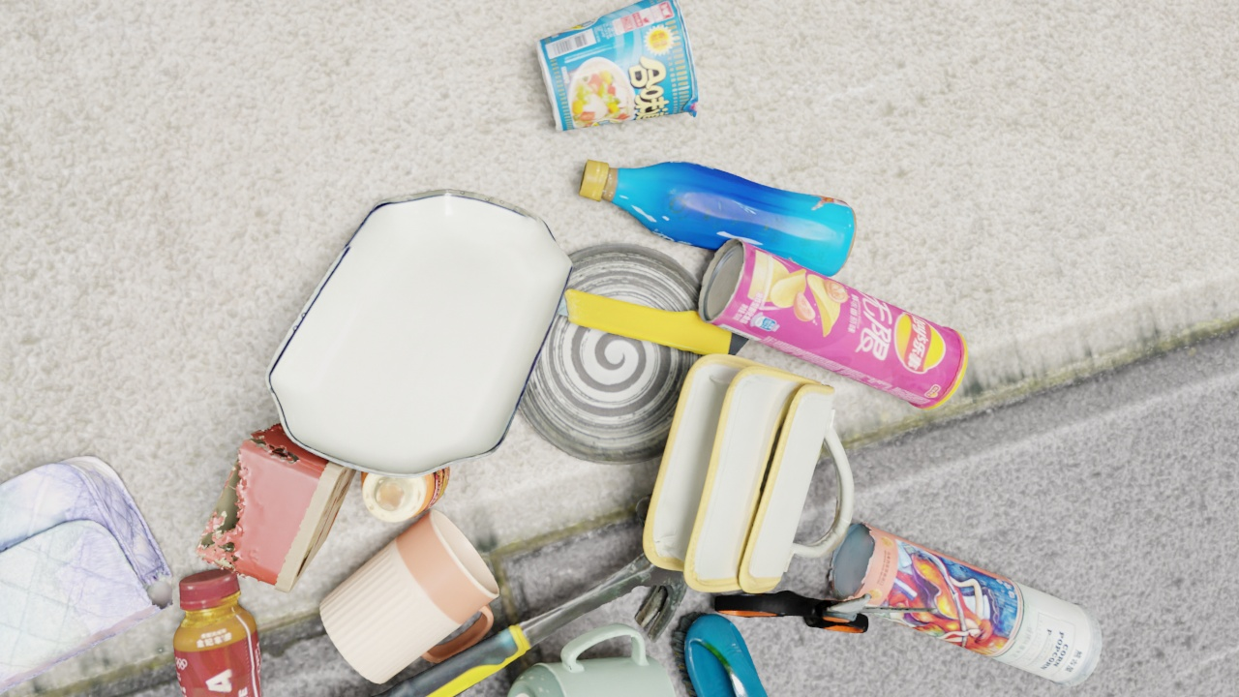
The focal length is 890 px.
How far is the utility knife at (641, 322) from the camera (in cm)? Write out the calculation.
Opposite edges: (564, 301), (745, 344)
Real size across the view ≈ 14.7 cm
Apparent size = √((745 - 564)² + (344 - 301)²) = 186 px
Depth = focal length · real size / apparent size = 890 · 14.7 / 186 = 70.3 cm
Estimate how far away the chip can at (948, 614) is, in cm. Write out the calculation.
Opposite edges: (833, 554), (1099, 657)
Real size across the view ≈ 23.7 cm
Apparent size = √((1099 - 833)² + (657 - 554)²) = 285 px
Depth = focal length · real size / apparent size = 890 · 23.7 / 285 = 74.0 cm
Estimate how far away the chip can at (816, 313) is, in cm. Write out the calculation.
Opposite edges: (704, 272), (961, 380)
Real size across the view ≈ 22.1 cm
Apparent size = √((961 - 704)² + (380 - 272)²) = 279 px
Depth = focal length · real size / apparent size = 890 · 22.1 / 279 = 70.5 cm
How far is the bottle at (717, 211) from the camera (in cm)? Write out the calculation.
Opposite edges: (581, 176), (851, 244)
Real size across the view ≈ 22.2 cm
Apparent size = √((851 - 581)² + (244 - 176)²) = 278 px
Depth = focal length · real size / apparent size = 890 · 22.2 / 278 = 71.1 cm
